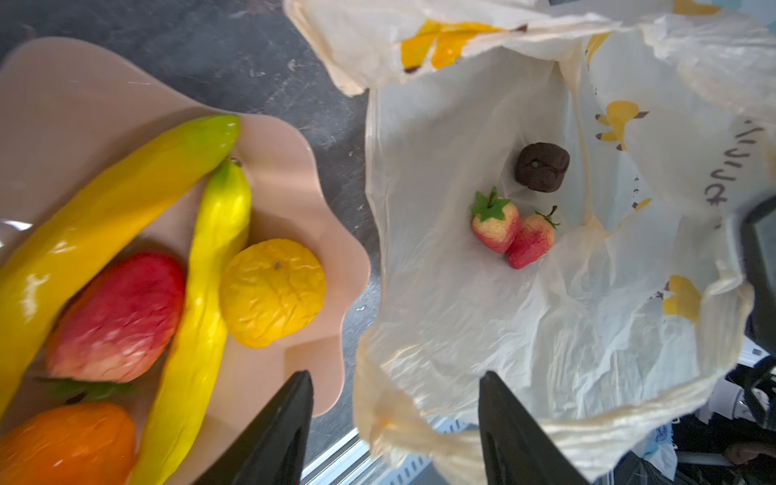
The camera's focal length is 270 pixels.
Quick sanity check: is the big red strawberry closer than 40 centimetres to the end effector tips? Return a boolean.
True
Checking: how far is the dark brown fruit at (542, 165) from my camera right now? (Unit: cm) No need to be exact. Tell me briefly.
The distance between the lens and the dark brown fruit at (542, 165) is 33 centimetres.
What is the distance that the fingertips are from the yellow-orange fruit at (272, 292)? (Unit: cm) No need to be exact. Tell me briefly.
Measured at the fingertips, my distance to the yellow-orange fruit at (272, 292) is 10 centimetres.
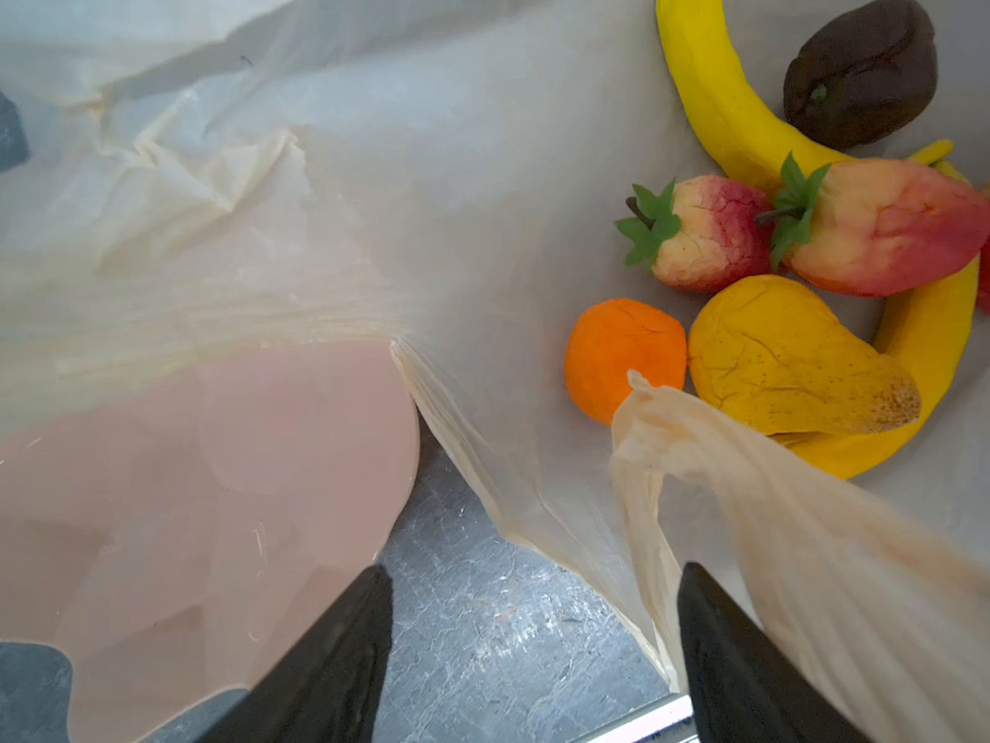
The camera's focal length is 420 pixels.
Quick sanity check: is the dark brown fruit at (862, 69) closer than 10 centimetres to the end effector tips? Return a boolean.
False
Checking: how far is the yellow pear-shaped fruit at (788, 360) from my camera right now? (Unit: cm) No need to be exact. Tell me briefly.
The distance between the lens and the yellow pear-shaped fruit at (788, 360) is 16 centimetres.
